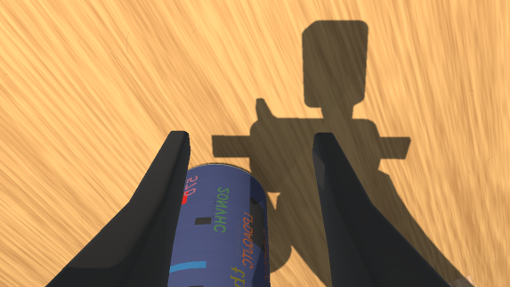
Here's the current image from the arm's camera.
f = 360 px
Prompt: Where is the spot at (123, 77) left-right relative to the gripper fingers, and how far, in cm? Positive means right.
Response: -8

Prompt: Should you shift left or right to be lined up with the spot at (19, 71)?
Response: left

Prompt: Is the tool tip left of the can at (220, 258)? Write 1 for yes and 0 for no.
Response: 0

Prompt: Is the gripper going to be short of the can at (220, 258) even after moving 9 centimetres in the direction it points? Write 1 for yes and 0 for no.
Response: 0

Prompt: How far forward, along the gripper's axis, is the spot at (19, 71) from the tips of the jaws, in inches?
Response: 5

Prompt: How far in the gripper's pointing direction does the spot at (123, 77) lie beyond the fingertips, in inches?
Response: 5

